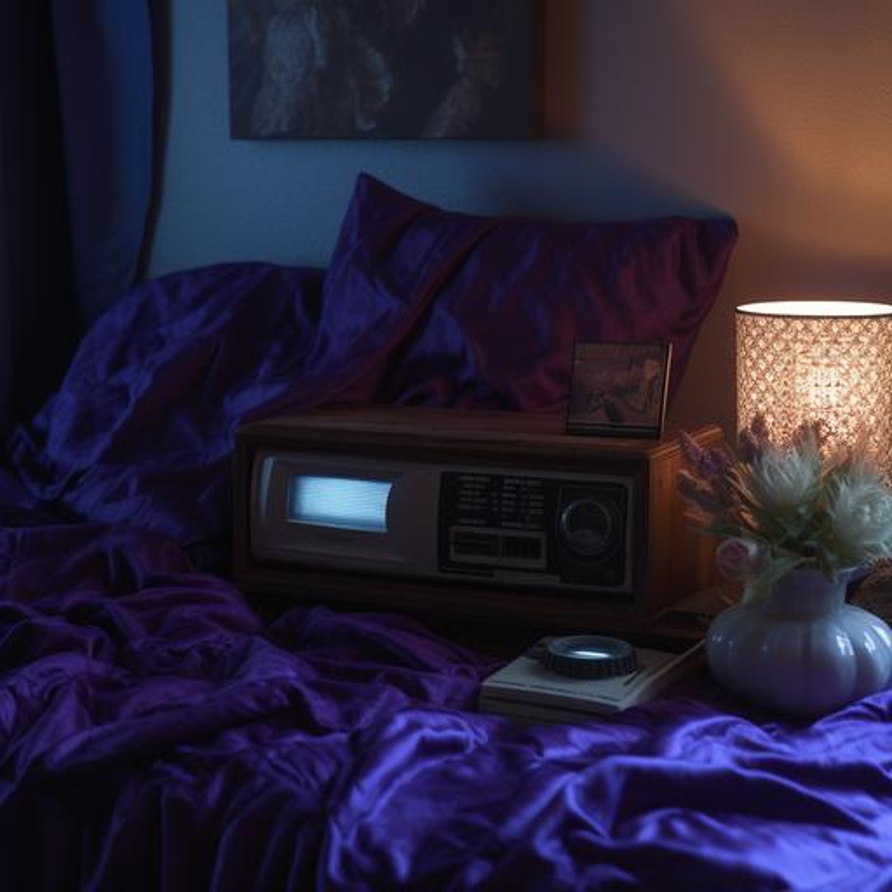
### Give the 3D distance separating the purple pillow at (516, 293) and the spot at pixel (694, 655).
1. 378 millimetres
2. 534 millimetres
2

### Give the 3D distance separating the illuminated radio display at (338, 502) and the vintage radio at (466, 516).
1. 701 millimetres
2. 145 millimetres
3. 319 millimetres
2

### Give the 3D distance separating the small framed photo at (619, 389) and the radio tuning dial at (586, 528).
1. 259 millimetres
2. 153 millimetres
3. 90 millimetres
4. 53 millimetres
2

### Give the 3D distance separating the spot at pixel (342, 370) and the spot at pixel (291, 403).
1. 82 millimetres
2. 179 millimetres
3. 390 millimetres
1

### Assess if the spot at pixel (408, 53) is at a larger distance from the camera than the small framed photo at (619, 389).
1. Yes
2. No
1

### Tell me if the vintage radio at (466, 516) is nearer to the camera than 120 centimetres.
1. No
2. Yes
1

